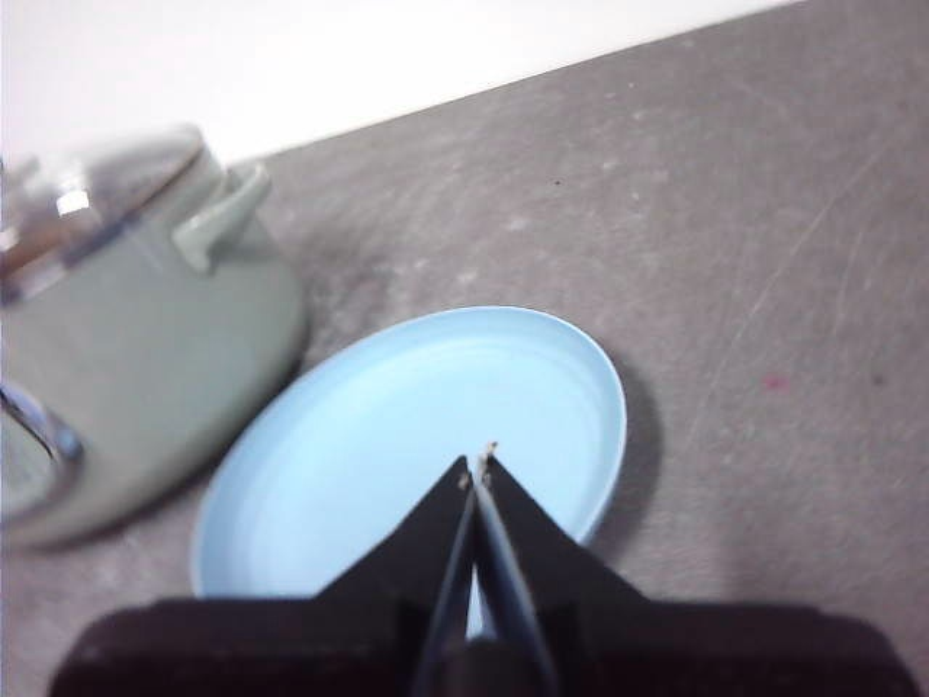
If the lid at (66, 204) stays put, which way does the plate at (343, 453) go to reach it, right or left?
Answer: left
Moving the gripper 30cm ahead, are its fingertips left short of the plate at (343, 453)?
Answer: no
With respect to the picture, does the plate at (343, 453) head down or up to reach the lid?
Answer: up
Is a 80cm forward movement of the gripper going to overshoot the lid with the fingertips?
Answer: yes
